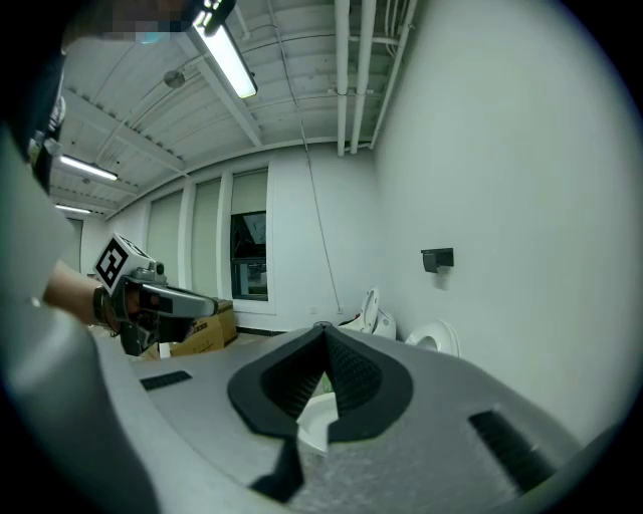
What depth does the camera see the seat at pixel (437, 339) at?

Estimated at 0.42 meters.

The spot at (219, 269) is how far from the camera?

I'd estimate 2.06 meters.

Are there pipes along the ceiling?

Yes, white pipes run along the ceiling.

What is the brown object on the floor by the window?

A cardboard box

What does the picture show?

A fisheye view from a gripper in a white room with toilets, a cardboard box, tall windows, and a person's hand holding a device with a black-and-white marker.

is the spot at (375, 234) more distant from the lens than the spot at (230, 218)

No.

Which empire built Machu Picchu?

The Inca Empire

